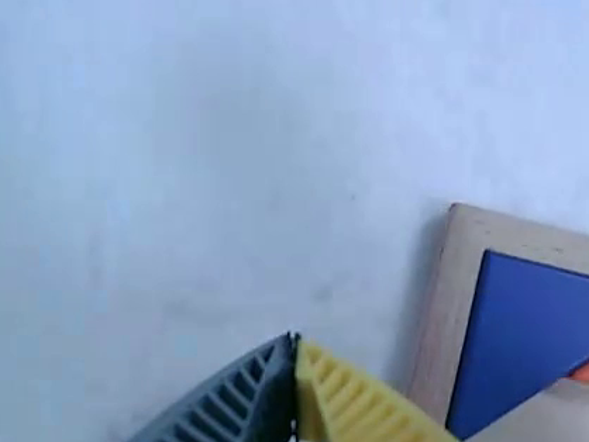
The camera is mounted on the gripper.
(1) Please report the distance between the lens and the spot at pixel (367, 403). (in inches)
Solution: 4.1 in
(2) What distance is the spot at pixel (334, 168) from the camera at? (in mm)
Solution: 165 mm
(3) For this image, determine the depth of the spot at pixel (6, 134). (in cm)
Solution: 16.9 cm
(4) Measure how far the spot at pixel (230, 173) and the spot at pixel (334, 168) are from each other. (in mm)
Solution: 27 mm
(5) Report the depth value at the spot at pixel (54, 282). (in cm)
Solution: 16.1 cm
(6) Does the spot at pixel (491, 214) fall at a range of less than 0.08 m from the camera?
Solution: no
